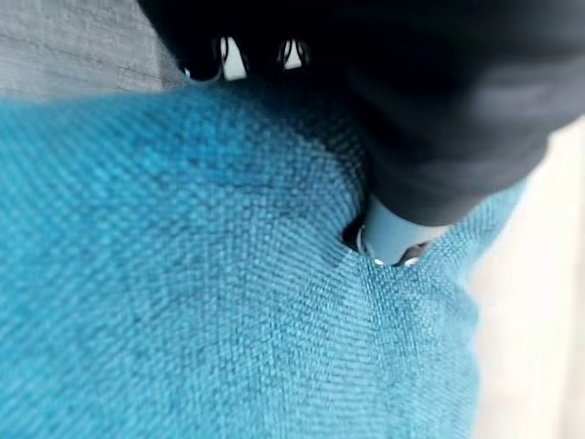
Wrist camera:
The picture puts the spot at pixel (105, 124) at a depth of 7 cm.
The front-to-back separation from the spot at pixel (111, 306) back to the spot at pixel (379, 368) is 3 cm.
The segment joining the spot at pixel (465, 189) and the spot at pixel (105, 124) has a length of 9 cm.
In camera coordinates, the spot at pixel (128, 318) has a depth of 8 cm.
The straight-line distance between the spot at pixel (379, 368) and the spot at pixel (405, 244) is 5 cm.
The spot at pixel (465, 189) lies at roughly 7 cm from the camera.
